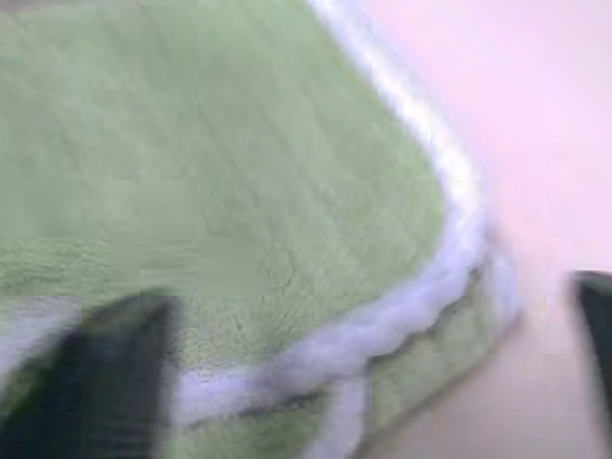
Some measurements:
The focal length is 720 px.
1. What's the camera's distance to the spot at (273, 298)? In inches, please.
about 6.3 in
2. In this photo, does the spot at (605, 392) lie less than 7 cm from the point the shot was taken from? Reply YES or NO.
NO
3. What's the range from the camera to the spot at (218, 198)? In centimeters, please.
about 17.7 cm
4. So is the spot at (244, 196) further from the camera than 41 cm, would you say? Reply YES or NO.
NO
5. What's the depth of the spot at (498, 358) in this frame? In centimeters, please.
about 16.8 cm
